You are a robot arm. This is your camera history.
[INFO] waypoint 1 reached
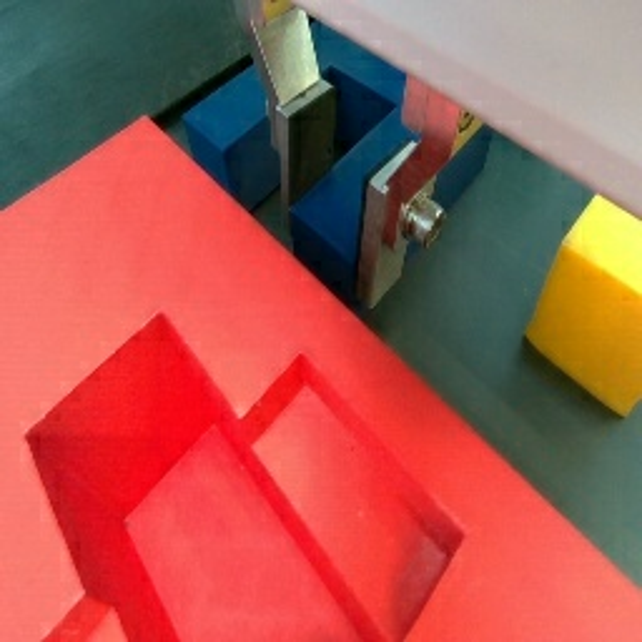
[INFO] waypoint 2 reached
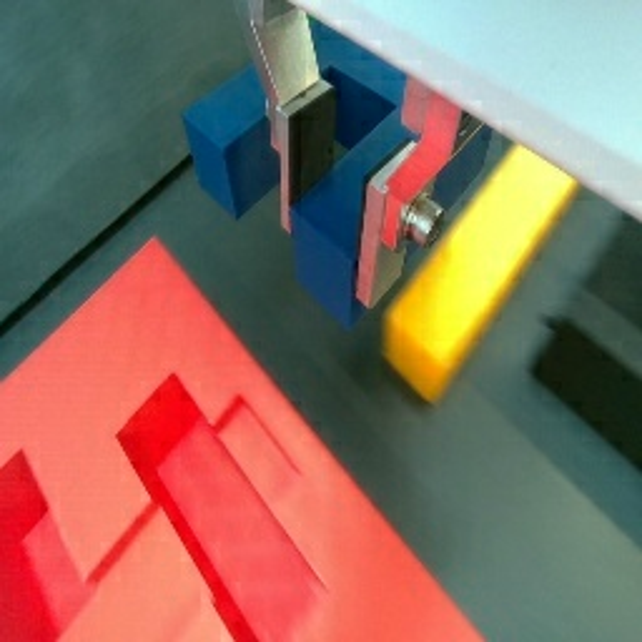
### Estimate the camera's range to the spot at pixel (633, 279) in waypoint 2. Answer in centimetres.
23.1

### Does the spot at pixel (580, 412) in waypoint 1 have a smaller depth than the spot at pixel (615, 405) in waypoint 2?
Yes

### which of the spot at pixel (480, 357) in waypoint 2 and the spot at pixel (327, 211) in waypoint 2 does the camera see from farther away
spot at pixel (480, 357) in waypoint 2

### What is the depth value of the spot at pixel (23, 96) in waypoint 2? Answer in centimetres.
26.7

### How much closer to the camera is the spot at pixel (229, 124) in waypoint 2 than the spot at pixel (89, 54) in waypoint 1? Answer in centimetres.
4.0

